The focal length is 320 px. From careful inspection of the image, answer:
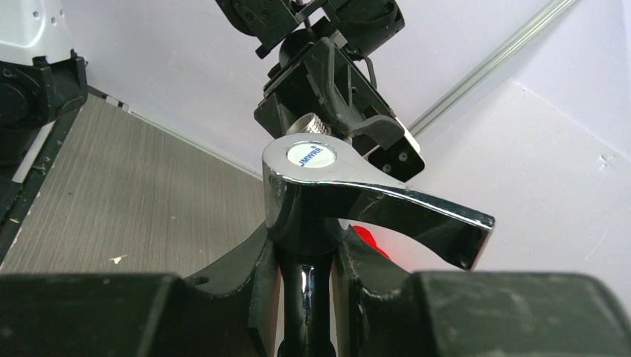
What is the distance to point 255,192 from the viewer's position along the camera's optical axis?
736mm

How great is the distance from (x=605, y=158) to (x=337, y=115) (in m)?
0.708

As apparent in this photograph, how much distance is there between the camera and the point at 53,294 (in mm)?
32

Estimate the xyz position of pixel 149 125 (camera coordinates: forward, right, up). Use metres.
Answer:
(0.622, -0.314, 0.111)

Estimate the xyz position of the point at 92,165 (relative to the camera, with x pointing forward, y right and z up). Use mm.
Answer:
(459, -315, 25)

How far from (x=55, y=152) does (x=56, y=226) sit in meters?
0.124

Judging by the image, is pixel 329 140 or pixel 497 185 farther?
pixel 497 185

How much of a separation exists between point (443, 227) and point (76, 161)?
514mm

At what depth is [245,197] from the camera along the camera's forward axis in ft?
2.273

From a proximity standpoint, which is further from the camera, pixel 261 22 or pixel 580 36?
pixel 580 36

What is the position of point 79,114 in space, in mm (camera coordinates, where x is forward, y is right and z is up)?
(508, -371, 109)

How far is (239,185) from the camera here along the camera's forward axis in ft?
2.320

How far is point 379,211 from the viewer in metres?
0.085

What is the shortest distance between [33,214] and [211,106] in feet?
1.423

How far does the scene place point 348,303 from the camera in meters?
0.071

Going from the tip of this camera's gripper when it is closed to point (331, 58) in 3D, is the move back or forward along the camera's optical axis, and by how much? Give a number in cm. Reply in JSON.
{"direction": "forward", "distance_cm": 4.2}

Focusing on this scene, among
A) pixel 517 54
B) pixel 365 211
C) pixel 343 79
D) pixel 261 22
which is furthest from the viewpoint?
pixel 517 54

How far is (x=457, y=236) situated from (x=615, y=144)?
0.761 meters

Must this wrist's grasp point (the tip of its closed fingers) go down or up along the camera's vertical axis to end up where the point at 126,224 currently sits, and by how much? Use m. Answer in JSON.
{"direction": "down", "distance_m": 0.039}

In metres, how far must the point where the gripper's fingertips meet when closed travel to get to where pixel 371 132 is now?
0.111

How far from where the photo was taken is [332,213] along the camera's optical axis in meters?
0.089

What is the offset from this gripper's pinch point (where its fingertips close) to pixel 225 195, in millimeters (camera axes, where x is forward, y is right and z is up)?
(492, -169, -7)

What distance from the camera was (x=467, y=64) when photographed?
83.6cm

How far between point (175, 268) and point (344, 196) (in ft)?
1.396

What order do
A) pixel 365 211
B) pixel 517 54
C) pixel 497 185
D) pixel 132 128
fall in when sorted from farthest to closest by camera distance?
pixel 517 54, pixel 497 185, pixel 132 128, pixel 365 211

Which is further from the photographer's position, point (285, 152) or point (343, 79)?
point (343, 79)

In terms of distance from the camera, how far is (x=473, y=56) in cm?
82.5
